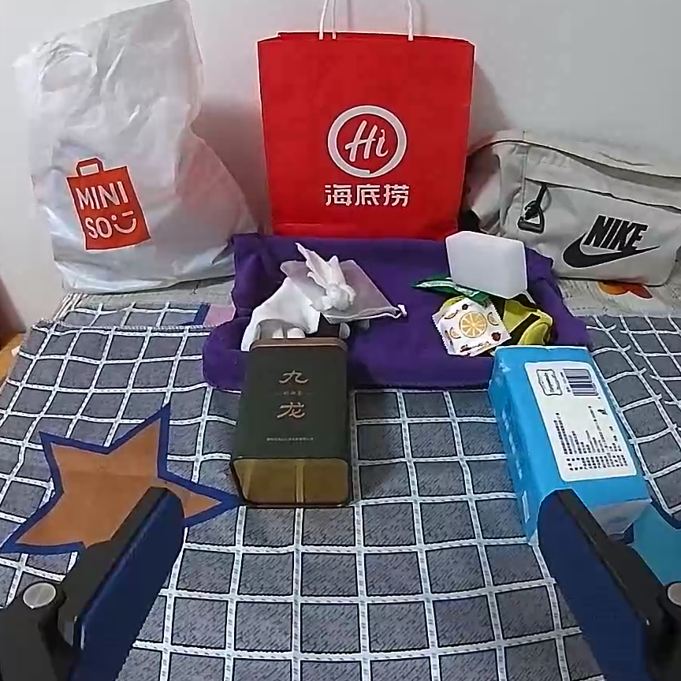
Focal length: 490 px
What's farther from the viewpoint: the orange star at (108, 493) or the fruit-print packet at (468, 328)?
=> The fruit-print packet.
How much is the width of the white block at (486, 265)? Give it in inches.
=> Around 2.1 in.
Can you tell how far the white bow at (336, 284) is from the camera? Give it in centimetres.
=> Around 45.8 cm.
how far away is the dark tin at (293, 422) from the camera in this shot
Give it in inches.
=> Around 12.7 in.
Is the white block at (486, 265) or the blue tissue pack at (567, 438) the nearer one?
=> The blue tissue pack.
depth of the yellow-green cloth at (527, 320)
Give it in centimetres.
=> Around 46.3 cm.
